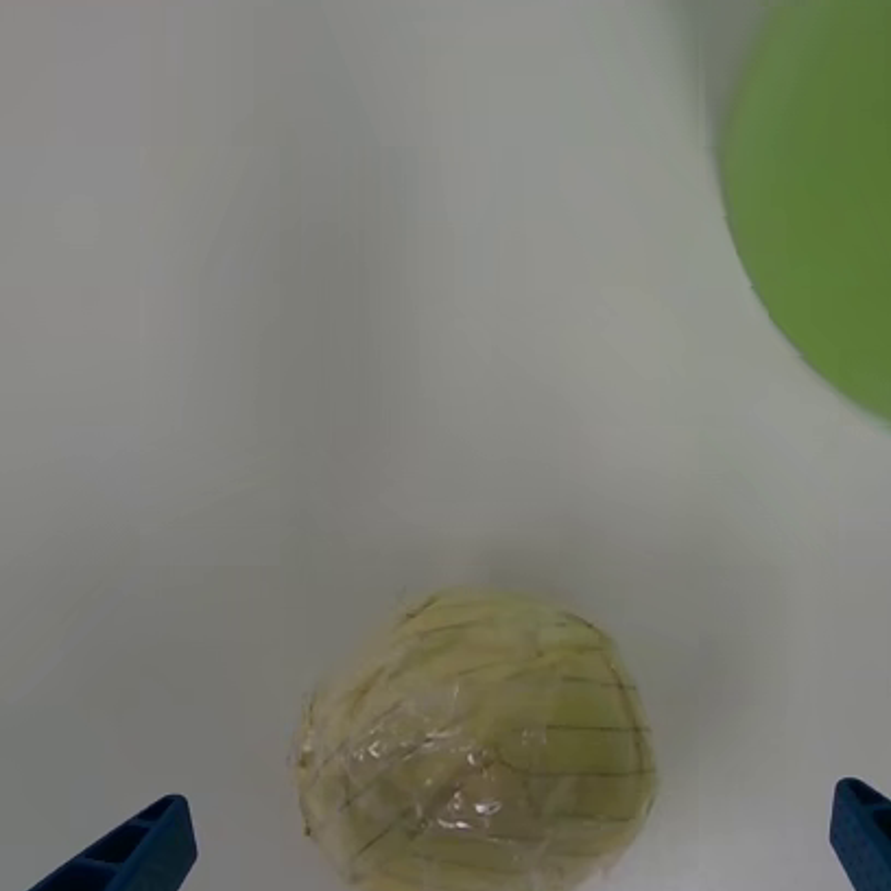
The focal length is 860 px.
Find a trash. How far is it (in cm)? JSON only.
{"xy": [477, 756], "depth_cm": 13.9}
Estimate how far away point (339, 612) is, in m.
0.209
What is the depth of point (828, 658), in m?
0.215
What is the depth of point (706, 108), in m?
0.238
